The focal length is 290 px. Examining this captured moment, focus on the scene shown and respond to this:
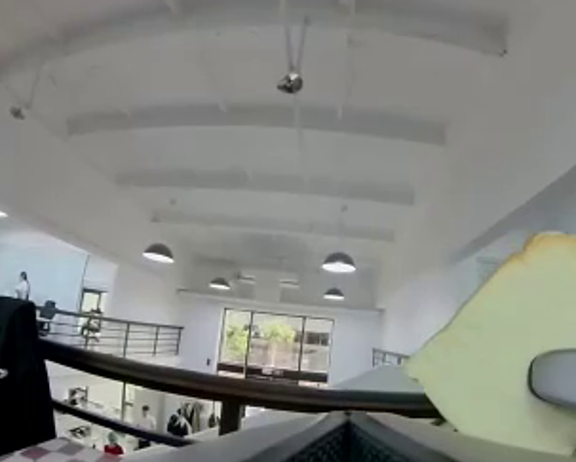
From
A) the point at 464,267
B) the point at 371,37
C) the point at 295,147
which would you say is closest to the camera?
the point at 371,37

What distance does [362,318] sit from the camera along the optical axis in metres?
6.863

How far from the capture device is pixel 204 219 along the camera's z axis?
638.1 centimetres

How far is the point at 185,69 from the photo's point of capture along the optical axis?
10.472 feet

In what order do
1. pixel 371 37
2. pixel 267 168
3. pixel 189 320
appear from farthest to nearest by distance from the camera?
pixel 189 320 → pixel 267 168 → pixel 371 37

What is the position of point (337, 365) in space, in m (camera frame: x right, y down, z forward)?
(1.175, 3.417, 6.642)

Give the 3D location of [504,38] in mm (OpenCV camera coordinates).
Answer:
(1771, -1789, 1877)

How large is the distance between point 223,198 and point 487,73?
15.649ft

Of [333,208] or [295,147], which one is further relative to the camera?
[333,208]

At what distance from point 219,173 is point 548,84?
4877 millimetres

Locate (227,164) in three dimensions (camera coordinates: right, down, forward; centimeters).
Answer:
(-103.3, -112.6, 493.6)

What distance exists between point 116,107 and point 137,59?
1114mm

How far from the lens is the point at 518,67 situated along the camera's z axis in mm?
1757

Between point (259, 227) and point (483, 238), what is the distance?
15.051ft

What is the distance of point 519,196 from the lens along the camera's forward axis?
1641 mm

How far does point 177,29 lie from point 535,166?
3.146 m

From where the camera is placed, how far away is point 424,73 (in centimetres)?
258.1

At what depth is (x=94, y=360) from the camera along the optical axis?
34.64 inches

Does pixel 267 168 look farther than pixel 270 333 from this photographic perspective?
No

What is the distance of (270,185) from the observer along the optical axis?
16.725 feet

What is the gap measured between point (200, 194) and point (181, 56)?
3016 millimetres

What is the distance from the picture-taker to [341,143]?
12.880 feet

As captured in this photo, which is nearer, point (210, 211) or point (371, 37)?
point (371, 37)
